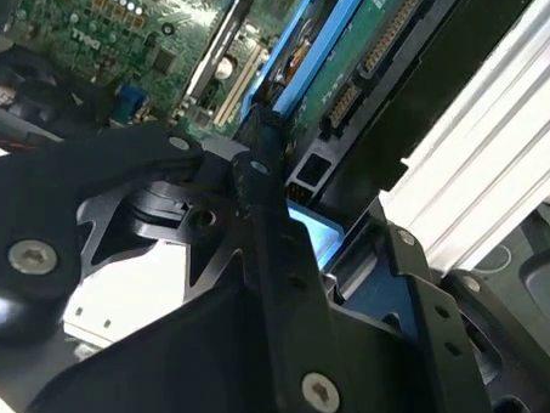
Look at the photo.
Prompt: Is the spot at 390,199 more remote from the camera than the spot at 342,328? (Y/N)
Response: Y

Prompt: How far from the camera would you say the spot at 510,140 is?
Response: 474 mm

Prompt: Estimate depth: the spot at 454,362.
Response: 83 mm

Prompt: The spot at 7,79 nearer to the lens than the spot at 247,248? (Y/N)
Response: N

Prompt: Find the distance between the spot at 16,96 and the camera.
Response: 332 mm

